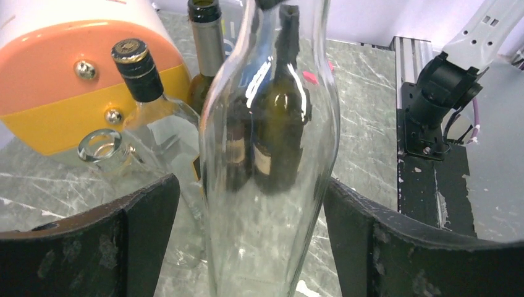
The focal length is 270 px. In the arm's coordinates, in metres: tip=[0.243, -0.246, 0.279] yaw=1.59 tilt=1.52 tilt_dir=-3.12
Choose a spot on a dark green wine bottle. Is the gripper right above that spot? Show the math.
Dark green wine bottle: pixel (282, 102)
Spot straight below the gripper: (250, 181)
Offset right in the picture ≈ 0.015 m
Offset up in the picture ≈ 0.000 m
Picture right, in the arm's axes = (cos(yaw), sin(yaw)) = (cos(1.59), sin(1.59)) = (-0.019, 1.000)
Picture up, in the arm's axes = (-sin(yaw), cos(yaw)) = (-1.000, -0.019)
Move = offset right × picture right + offset up × picture up = 0.015 × (-0.019, 1.000) + 0.000 × (-1.000, -0.019) = (0.000, 0.015) m
Target = tip + move = (0.243, -0.246) + (0.000, 0.015) = (0.243, -0.231) m
Distance to move = √(0.000² + 0.015²) = 0.015 m
Lined up (within 0.02 m)? 0.015 < 0.02, so yes
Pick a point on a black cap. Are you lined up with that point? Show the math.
Black cap: pixel (204, 12)
Spot straight below the gripper: (250, 181)
Offset right in the picture ≈ -0.043 m
Offset up in the picture ≈ 0.150 m
Picture right, in the arm's axes = (cos(yaw), sin(yaw)) = (cos(1.59), sin(1.59)) = (-0.019, 1.000)
Picture up, in the arm's axes = (-sin(yaw), cos(yaw)) = (-1.000, -0.019)
Move = offset right × picture right + offset up × picture up = -0.043 × (-0.019, 1.000) + 0.150 × (-1.000, -0.019) = (-0.149, -0.046) m
Target = tip + move = (0.243, -0.246) + (-0.149, -0.046) = (0.094, -0.292) m
Distance to move = √((-0.149)² + (-0.046)²) = 0.156 m
Lined up (within 0.02 m)? 0.156 ≥ 0.02, so no
